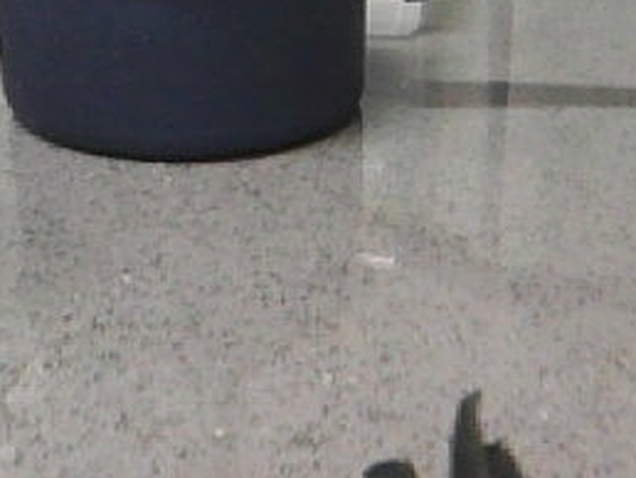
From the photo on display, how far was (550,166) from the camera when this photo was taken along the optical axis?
19.52 inches

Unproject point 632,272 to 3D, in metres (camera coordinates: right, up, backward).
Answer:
(0.108, -0.011, -0.409)

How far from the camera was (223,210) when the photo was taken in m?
0.45

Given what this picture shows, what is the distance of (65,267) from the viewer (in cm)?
41.2

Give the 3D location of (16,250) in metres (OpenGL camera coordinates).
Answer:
(-0.102, -0.004, -0.424)

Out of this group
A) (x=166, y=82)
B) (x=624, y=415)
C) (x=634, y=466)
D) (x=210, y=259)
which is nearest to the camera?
(x=634, y=466)

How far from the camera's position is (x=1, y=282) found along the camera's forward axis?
403 millimetres

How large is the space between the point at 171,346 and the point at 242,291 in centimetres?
3.8

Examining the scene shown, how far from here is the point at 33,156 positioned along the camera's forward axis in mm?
500

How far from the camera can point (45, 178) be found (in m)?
0.48

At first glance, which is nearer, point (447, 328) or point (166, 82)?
point (447, 328)

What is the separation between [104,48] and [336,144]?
10.5 centimetres

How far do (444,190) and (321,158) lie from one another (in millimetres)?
57

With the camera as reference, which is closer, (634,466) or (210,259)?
(634,466)

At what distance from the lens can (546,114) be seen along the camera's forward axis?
0.55 m

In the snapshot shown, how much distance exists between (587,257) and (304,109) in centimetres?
14.3

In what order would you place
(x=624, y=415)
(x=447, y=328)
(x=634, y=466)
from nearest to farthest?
(x=634, y=466)
(x=624, y=415)
(x=447, y=328)

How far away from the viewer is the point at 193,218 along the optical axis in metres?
0.45

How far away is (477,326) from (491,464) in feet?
0.88

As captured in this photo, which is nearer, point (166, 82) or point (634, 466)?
point (634, 466)

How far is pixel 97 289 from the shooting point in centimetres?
39.8

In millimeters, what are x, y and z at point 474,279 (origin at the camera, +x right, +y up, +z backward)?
(52, -14, -403)

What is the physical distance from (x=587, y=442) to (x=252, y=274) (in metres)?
0.13
